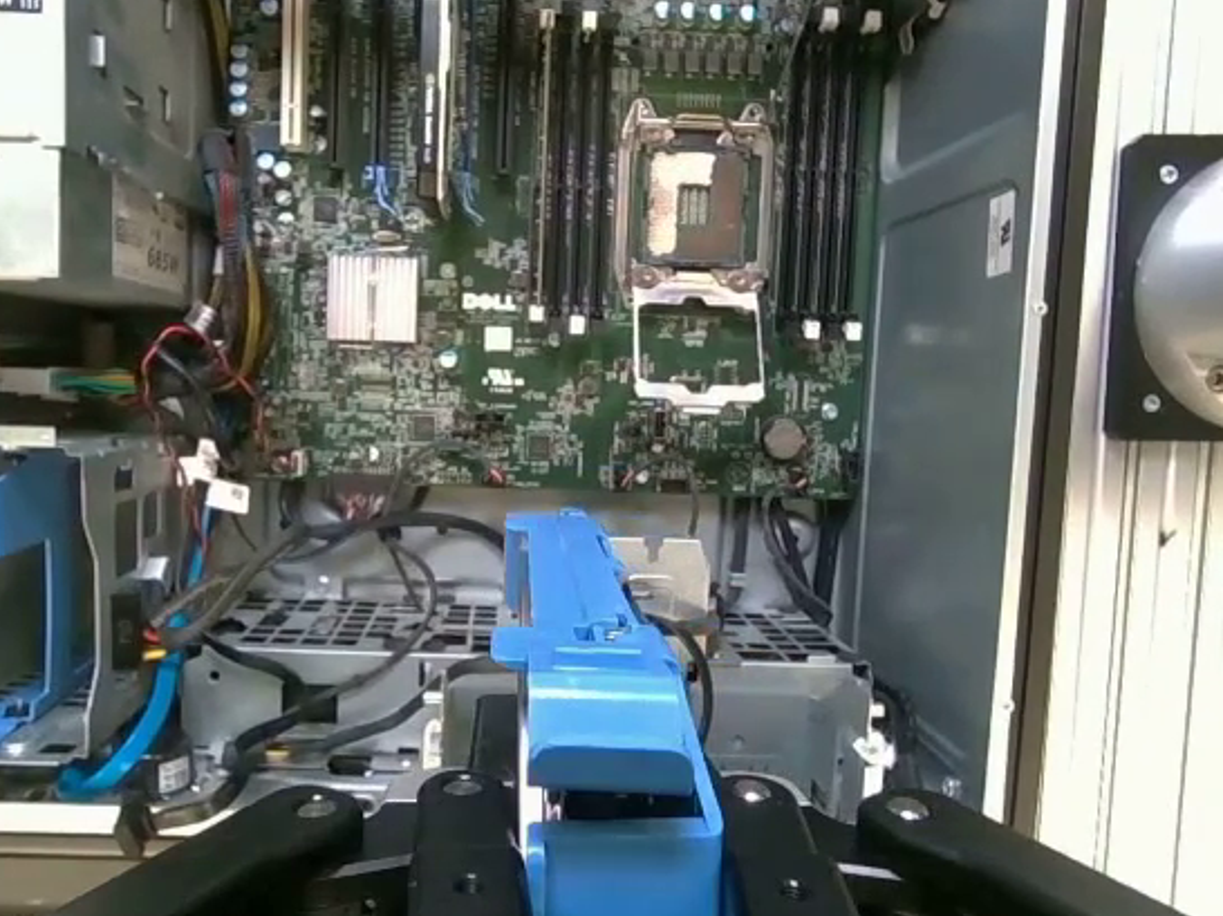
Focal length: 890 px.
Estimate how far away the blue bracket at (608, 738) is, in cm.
10.6
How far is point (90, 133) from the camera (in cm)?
31.3
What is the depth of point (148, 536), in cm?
37.7
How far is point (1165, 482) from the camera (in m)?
0.489
